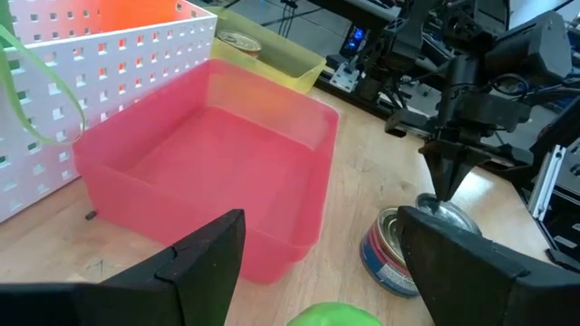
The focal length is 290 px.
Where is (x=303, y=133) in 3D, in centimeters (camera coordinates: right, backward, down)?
(1.5, -42.0, -4.7)

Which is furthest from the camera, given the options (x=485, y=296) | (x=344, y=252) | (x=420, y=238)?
(x=344, y=252)

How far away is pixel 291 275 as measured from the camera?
25.9 cm

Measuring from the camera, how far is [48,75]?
18.4 cm

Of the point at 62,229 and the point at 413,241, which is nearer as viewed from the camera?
the point at 413,241

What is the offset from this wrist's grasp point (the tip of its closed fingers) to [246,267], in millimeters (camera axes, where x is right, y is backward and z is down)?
(-46, -120, 60)

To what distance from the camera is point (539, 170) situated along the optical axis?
0.564 metres

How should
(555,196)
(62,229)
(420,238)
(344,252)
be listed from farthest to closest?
(555,196)
(344,252)
(62,229)
(420,238)

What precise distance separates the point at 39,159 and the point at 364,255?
0.287 m

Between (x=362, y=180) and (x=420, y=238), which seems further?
(x=362, y=180)

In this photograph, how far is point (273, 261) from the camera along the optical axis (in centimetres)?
21.5

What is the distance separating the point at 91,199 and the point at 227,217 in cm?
18.8

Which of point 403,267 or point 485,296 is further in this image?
point 403,267

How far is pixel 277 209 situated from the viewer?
1.034 feet

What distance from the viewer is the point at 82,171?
207 mm

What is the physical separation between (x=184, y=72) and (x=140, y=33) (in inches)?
3.63

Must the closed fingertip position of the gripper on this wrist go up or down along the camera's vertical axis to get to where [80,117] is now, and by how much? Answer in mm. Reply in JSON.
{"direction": "up", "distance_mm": 58}

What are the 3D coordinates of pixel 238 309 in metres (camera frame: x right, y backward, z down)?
(-0.040, -0.221, 0.108)

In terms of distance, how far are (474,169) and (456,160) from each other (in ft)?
0.916

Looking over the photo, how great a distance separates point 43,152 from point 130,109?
72mm

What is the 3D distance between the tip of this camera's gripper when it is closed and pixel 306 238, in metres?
0.124

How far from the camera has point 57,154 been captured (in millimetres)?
225

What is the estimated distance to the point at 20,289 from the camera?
35mm

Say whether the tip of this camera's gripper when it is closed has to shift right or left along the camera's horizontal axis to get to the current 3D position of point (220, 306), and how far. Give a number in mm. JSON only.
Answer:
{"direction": "left", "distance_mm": 30}

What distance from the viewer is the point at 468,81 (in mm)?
363

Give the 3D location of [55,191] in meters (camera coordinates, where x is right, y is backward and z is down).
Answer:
(-0.198, -0.243, 0.021)

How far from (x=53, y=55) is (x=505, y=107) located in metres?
0.406
